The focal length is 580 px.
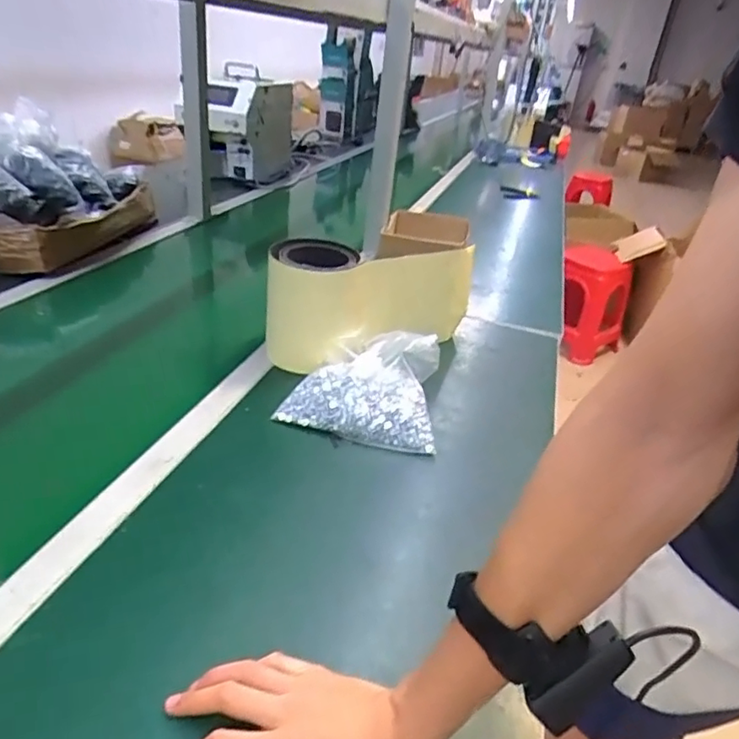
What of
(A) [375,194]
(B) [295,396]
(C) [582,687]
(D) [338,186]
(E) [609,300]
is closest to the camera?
(C) [582,687]

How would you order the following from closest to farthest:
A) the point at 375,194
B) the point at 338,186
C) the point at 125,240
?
the point at 125,240, the point at 375,194, the point at 338,186

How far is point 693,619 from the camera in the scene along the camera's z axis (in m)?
0.486

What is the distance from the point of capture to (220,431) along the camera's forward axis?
2.249 ft

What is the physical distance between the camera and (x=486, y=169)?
230.3 cm

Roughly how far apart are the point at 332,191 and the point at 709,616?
6.325 feet

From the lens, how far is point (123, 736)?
39.5 centimetres

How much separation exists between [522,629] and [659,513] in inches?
4.00

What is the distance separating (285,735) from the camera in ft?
1.213

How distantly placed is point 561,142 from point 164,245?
79.41 inches

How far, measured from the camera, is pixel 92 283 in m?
1.085

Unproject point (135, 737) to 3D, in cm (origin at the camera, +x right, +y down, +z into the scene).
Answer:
(-15.8, 24.9, 39.3)

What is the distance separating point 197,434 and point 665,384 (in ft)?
1.770

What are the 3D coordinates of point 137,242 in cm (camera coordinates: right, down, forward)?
(-46.5, -25.4, 116.3)

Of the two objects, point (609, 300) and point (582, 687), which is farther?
point (609, 300)

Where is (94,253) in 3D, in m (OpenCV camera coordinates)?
(-0.509, -0.214, 1.073)

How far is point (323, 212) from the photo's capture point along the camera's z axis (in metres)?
2.129

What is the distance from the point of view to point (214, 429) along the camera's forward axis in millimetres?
686

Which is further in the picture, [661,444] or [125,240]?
[125,240]

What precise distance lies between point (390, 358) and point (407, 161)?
7.249 ft

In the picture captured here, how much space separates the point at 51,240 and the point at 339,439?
0.649 m

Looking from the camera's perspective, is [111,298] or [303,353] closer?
[303,353]

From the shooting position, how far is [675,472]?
26.9 cm
